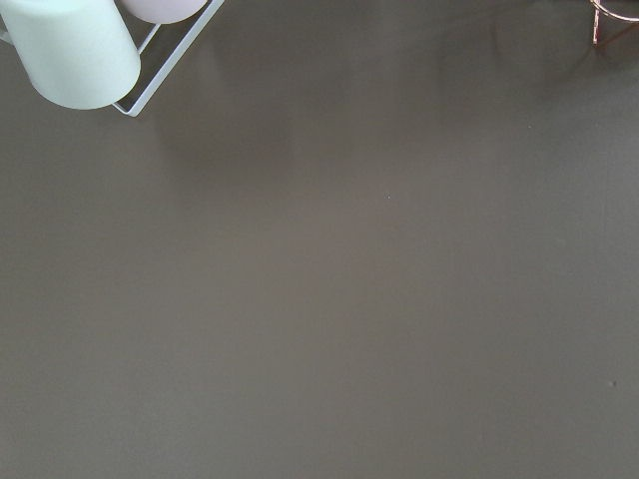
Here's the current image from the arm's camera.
Give the depth of the spot at pixel column 403, row 444 relative to the camera. Answer in cm. -> roughly 41.9 centimeters
Please tell me the depth of the spot at pixel column 369, row 248 as seen from the camera. Answer in cm. -> roughly 40.6 centimeters
Camera-to-spot at pixel column 405, row 229 range in cm? -> roughly 40.2 centimeters
How far back from the lens is the spot at pixel column 6, row 183 in cm? -> roughly 42.1 centimeters
The spot at pixel column 495, row 182 closer than 50 centimeters to the lens? -> yep
What's the straight distance from the spot at pixel column 197, row 315 over to the spot at pixel column 6, row 183 in cm? -> roughly 21.1 centimeters
